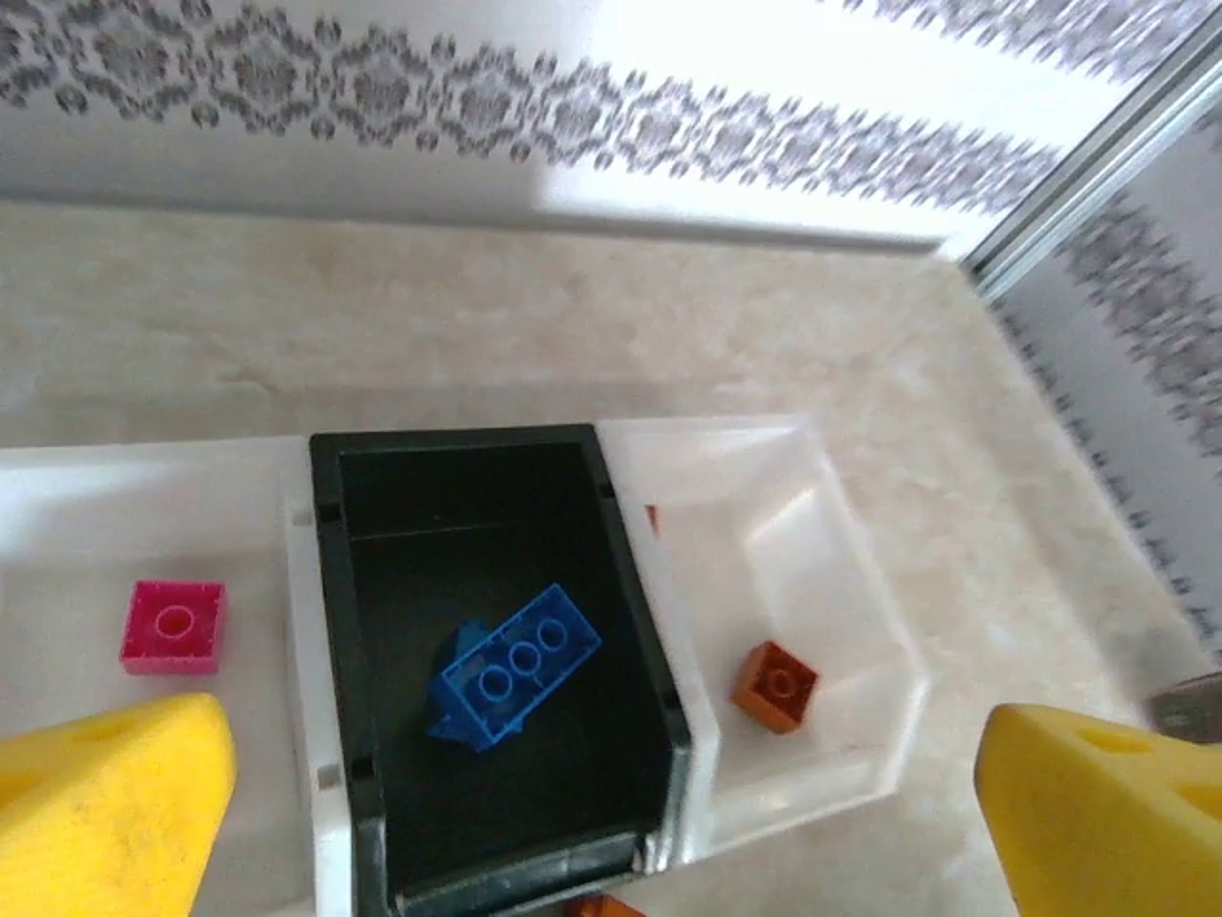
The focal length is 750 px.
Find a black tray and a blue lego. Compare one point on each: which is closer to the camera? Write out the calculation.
Black tray: at (447, 530), depth ≈ 36.4 cm
Blue lego: at (503, 673), depth ≈ 28.6 cm
Depths: 28.6 < 36.4
Closer: blue lego
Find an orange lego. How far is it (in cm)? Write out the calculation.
Location: (774, 688)
Opposite edges: (743, 665), (805, 710)
Size in pixels = √((805 - 743)² + (710 - 665)²) = 77 px
Actual size ≈ 3.6 cm
Distance = focal length · actual size / size in pixels = 750 · 3.6 / 77 = 35.1 cm
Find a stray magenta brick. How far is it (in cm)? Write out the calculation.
Location: (176, 619)
Opposite edges: (173, 581), (173, 673)
Size in pixels = 673 - 581 = 92 px
Actual size ≈ 3.5 cm
Distance = focal length · actual size / size in pixels = 750 · 3.5 / 92 = 28.5 cm
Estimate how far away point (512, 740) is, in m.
0.33
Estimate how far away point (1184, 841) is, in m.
0.06
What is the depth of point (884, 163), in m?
0.58
